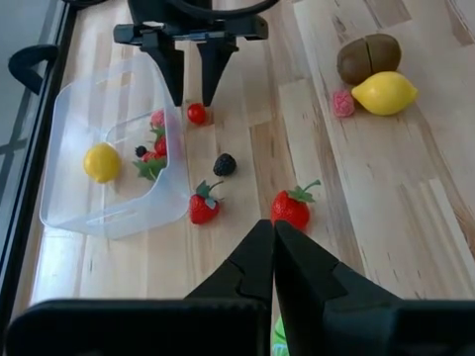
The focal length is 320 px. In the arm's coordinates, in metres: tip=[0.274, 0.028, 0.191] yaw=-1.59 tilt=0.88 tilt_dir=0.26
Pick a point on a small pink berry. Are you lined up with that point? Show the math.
Small pink berry: pixel (341, 97)
Spot straight below the gripper: (332, 303)
Gap right in the picture ≈ 0.035 m
Gap up in the picture ≈ 0.204 m
Picture right, in the arm's axes = (cos(yaw), sin(yaw)) = (cos(-1.59), sin(-1.59)) = (-0.019, -1.000)
Picture up, in the arm's axes = (-sin(yaw), cos(yaw)) = (1.000, -0.019)
Move = gap right × picture right + gap up × picture up = 0.035 × (-0.019, -1.000) + 0.204 × (1.000, -0.019) = (0.203, -0.039) m
Goal = tip + move = (0.274, 0.028) + (0.203, -0.039) = (0.477, -0.011) m
Length of the move = √(0.203² + (-0.039)²) = 0.207 m
Lined up (within 0.02 m)? 0.207 ≥ 0.02, so no
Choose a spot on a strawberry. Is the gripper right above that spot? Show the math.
Strawberry: pixel (289, 209)
Spot straight below the gripper: (332, 303)
Gap right in the picture ≈ -0.027 m
Gap up in the picture ≈ 0.080 m
Picture right, in the arm's axes = (cos(yaw), sin(yaw)) = (cos(-1.59), sin(-1.59)) = (-0.019, -1.000)
Picture up, in the arm's axes = (-sin(yaw), cos(yaw)) = (1.000, -0.019)
Move = gap right × picture right + gap up × picture up = -0.027 × (-0.019, -1.000) + 0.080 × (1.000, -0.019) = (0.081, 0.025) m
Goal = tip + move = (0.274, 0.028) + (0.081, 0.025) = (0.355, 0.053) m
Length of the move = √(0.081² + 0.025²) = 0.085 m
Lined up (within 0.02 m)? 0.085 ≥ 0.02, so no
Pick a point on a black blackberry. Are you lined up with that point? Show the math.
Black blackberry: pixel (225, 166)
Spot straight below the gripper: (332, 303)
Gap right in the picture ≈ -0.097 m
Gap up in the picture ≈ 0.142 m
Picture right, in the arm's axes = (cos(yaw), sin(yaw)) = (cos(-1.59), sin(-1.59)) = (-0.019, -1.000)
Picture up, in the arm's axes = (-sin(yaw), cos(yaw)) = (1.000, -0.019)
Move = gap right × picture right + gap up × picture up = -0.097 × (-0.019, -1.000) + 0.142 × (1.000, -0.019) = (0.144, 0.094) m
Goal = tip + move = (0.274, 0.028) + (0.144, 0.094) = (0.418, 0.122) m
Length of the move = √(0.144² + 0.094²) = 0.172 m
Lined up (within 0.02 m)? 0.172 ≥ 0.02, so no
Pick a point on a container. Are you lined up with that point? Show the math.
Container: pixel (106, 104)
Spot straight below the gripper: (332, 303)
Gap right in the picture ≈ -0.295 m
Gap up in the picture ≈ 0.287 m
Picture right, in the arm's axes = (cos(yaw), sin(yaw)) = (cos(-1.59), sin(-1.59)) = (-0.019, -1.000)
Picture up, in the arm's axes = (-sin(yaw), cos(yaw)) = (1.000, -0.019)
Move = gap right × picture right + gap up × picture up = -0.295 × (-0.019, -1.000) + 0.287 × (1.000, -0.019) = (0.293, 0.290) m
Goal = tip + move = (0.274, 0.028) + (0.293, 0.290) = (0.567, 0.318) m
Length of the move = √(0.293² + 0.290²) = 0.412 m
Lined up (within 0.02 m)? 0.412 ≥ 0.02, so no
